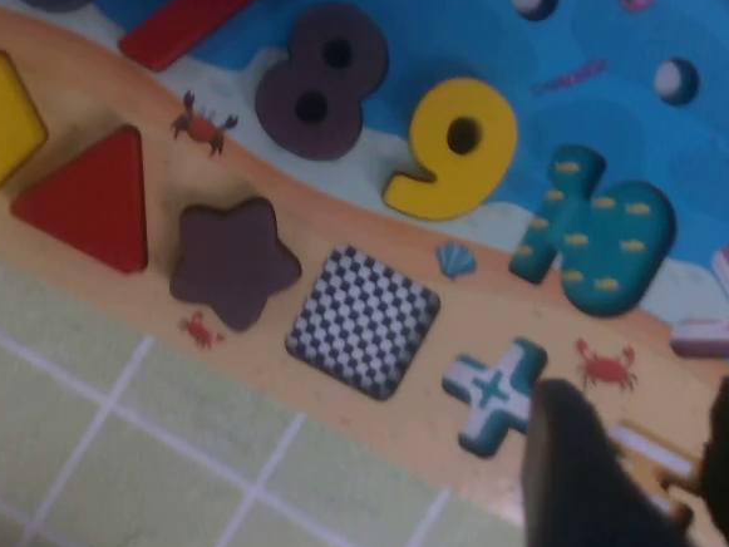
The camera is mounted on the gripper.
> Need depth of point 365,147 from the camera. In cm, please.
~20.6 cm
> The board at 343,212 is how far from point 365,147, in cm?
~1.9 cm
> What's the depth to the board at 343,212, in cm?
~20.7 cm
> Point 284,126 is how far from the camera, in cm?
~20.0 cm
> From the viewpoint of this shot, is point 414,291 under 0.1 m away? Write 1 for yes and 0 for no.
0
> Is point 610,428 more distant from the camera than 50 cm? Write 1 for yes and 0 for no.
0
